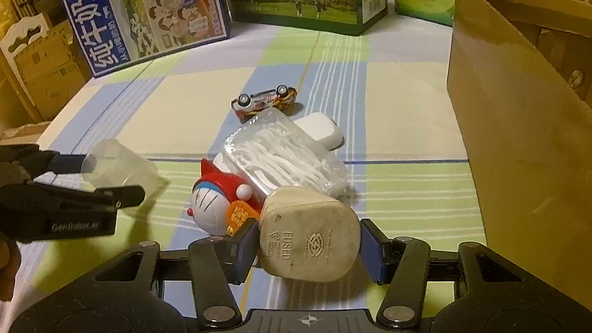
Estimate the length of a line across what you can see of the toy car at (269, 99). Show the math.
Actual size ≈ 6.5 cm
Opposite edges: (233, 109), (296, 92)
Size in the image = sqrt((296 - 233)^2 + (109 - 92)^2) = 65 px
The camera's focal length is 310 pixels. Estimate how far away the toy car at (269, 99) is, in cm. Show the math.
Distance = focal length * actual size / size in the image = 310 * 6.5 / 65 = 31.0 cm
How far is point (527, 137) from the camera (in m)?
0.12
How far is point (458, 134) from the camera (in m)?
0.26
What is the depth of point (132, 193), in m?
0.21
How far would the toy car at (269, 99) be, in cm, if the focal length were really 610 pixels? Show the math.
Distance = focal length * actual size / size in the image = 610 * 6.5 / 65 = 61.0 cm
